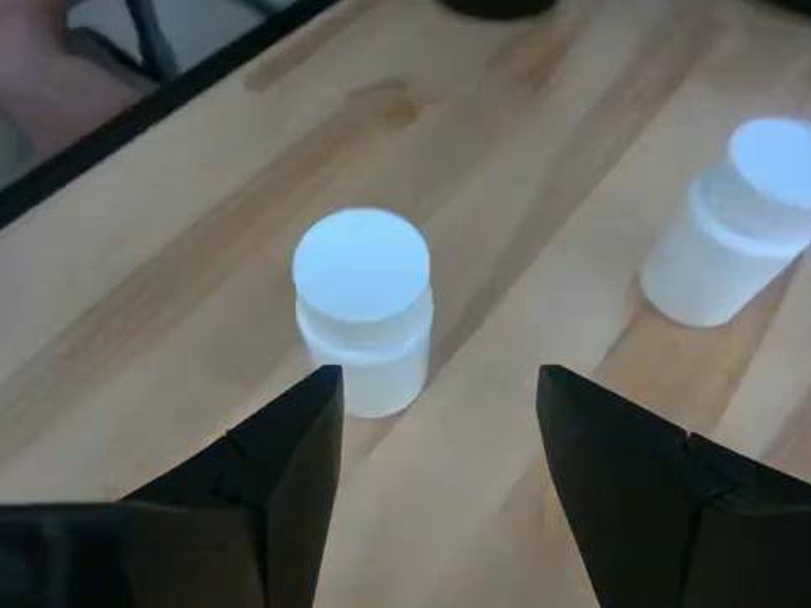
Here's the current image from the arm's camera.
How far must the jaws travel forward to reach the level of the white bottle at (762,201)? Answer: Roughly 6.0 cm.
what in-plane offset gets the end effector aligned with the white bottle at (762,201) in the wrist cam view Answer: 9.3 cm right, 2.9 cm up.
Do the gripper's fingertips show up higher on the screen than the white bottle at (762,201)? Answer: No.
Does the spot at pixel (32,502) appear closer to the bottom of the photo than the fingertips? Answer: Yes.
